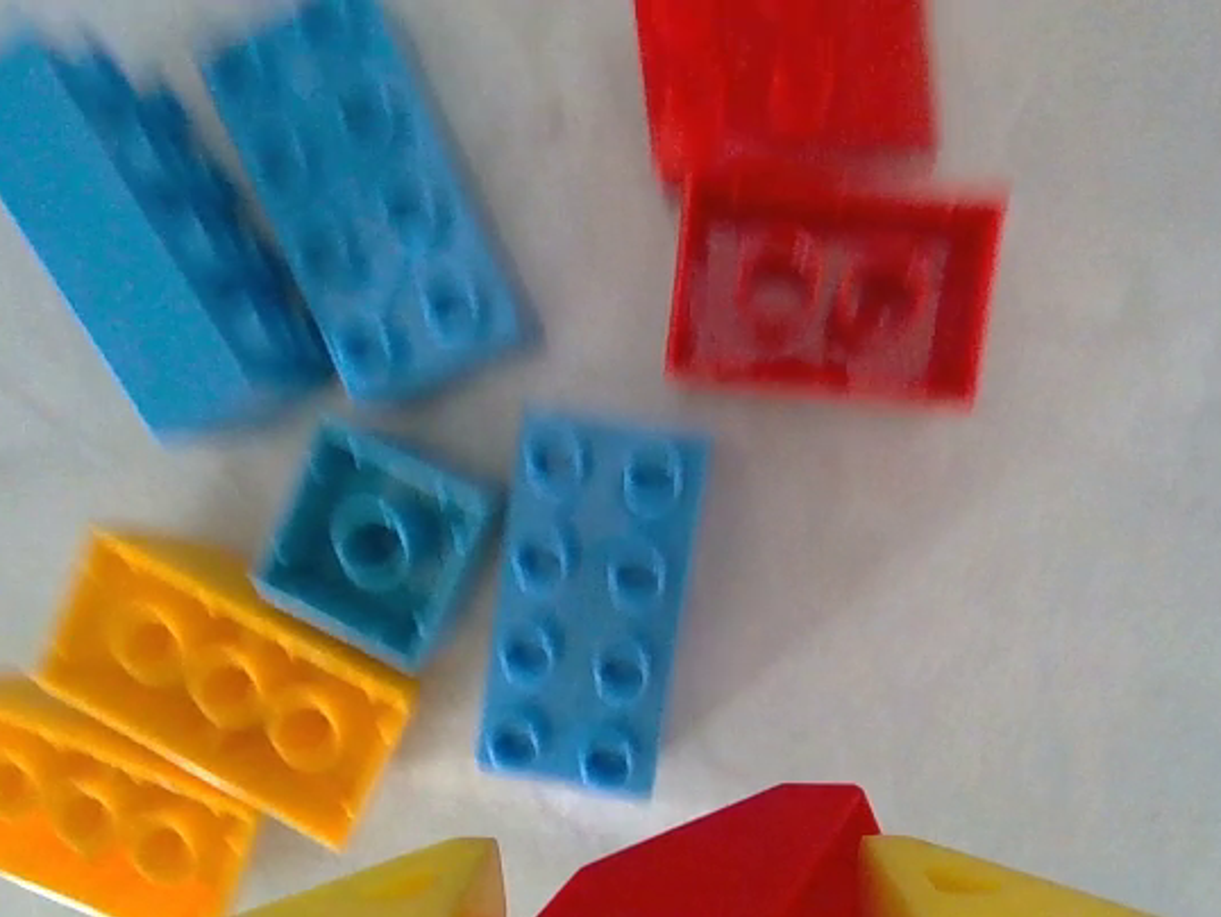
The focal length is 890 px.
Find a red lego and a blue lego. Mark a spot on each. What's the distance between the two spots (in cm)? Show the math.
Red lego: at (827, 289), depth ≈ 13.9 cm
Blue lego: at (352, 160), depth ≈ 14.2 cm
Offset across the image ≈ 7.8 cm
Depth offset = 14.2 − 13.9 = 0.3 cm
Straight-line distance = √(offset across the image² + depth offset²) = √(7.8² + 0.3²) = 7.8 cm
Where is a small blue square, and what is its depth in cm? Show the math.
Pixel: (373, 554)
Edges: (335, 635), (420, 454)
Apparent span = √((420 − 335)² + (635 − 454)²) = 200 px
Actual span ≈ 3.4 cm
Depth = focal length × actual span ÷ apparent span = 890 × 3.4 ÷ 200 = 15.1 cm
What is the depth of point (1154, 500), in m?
0.16
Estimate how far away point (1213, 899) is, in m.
0.17
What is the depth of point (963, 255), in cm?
13.6
